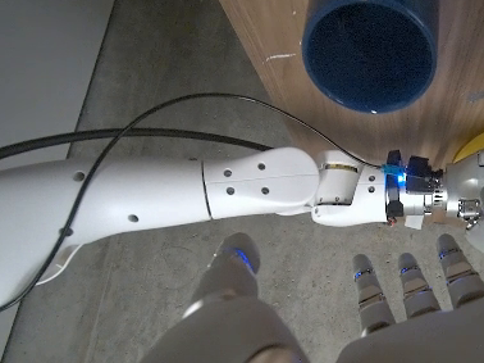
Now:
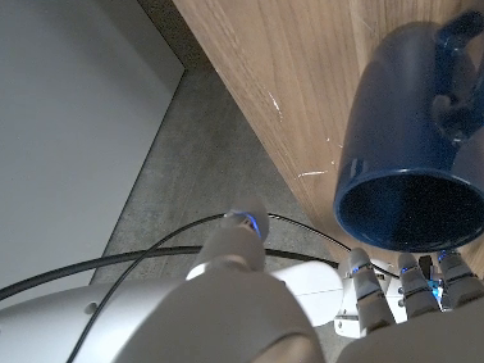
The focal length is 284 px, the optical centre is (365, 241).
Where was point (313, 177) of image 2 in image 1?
[281, 62]
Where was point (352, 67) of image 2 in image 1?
out of view
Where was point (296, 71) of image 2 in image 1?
out of view
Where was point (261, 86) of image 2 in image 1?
out of view
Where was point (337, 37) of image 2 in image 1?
out of view
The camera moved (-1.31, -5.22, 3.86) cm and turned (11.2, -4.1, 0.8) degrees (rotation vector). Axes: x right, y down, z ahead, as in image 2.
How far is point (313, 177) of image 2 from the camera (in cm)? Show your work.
In image 1: (281, 62)
Lens distortion: small, but non-square pixels can throw off triangulation
Depth ≈ 31.2 cm
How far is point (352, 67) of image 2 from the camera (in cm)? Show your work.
In image 1: out of view, so can't triangulate
Depth ≈ 19.2 cm
